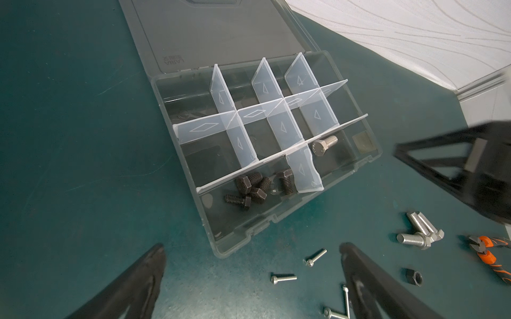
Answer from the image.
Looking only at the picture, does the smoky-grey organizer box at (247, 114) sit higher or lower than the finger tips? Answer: higher
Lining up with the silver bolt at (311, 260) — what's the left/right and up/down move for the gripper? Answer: right by 8.1 centimeters, then down by 14.1 centimeters
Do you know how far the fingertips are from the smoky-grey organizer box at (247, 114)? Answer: 17.5 centimeters
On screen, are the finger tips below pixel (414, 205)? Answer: yes
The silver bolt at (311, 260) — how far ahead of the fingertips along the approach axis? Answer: 9.4 centimeters
